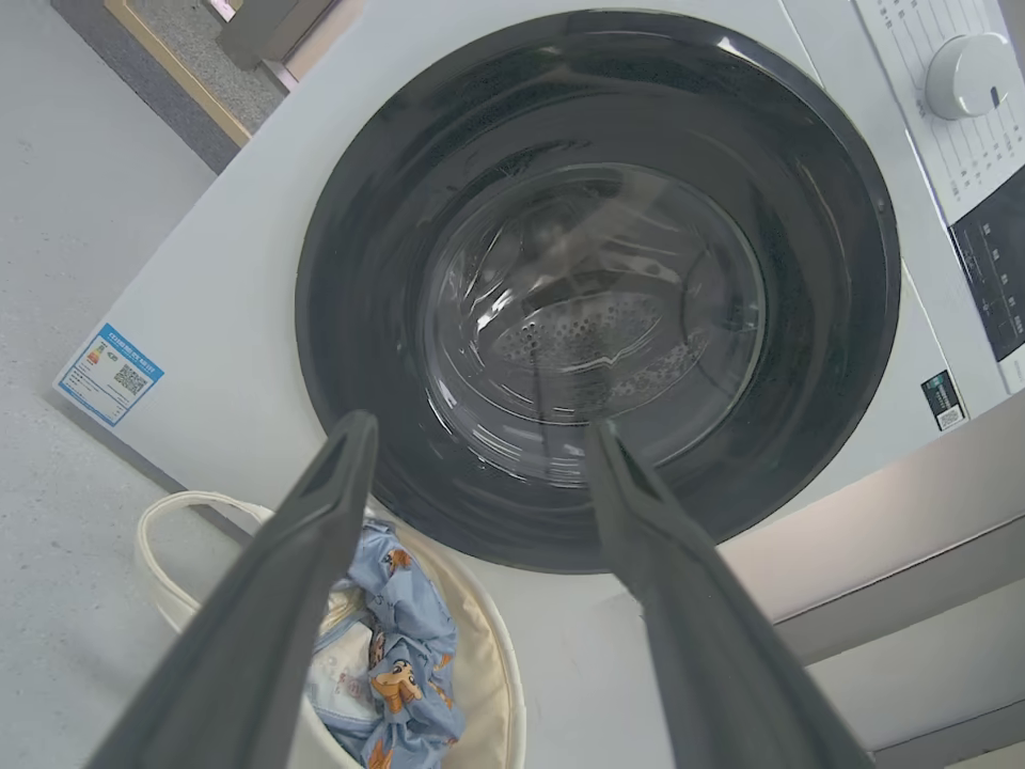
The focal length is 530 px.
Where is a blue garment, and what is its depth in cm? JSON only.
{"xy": [407, 738], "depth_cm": 44.9}
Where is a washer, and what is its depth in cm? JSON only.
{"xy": [673, 217], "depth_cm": 43.3}
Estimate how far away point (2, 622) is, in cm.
40.7
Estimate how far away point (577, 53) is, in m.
0.344
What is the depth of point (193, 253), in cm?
44.1
